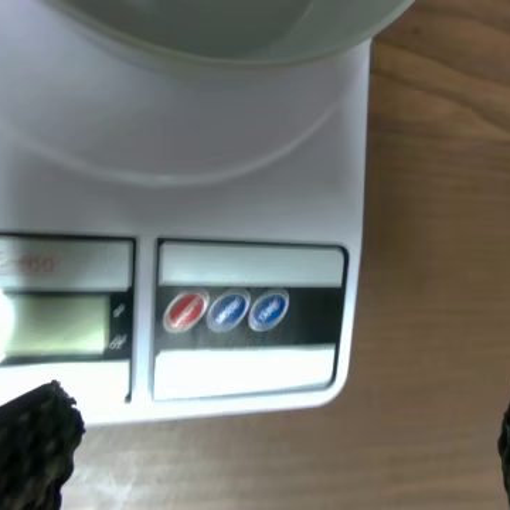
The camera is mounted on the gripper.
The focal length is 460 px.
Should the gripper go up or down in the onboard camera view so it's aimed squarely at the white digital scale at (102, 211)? Up
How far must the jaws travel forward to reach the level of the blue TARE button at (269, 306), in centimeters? Roughly 6.7cm
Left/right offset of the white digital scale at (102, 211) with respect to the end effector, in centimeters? 5.7cm left
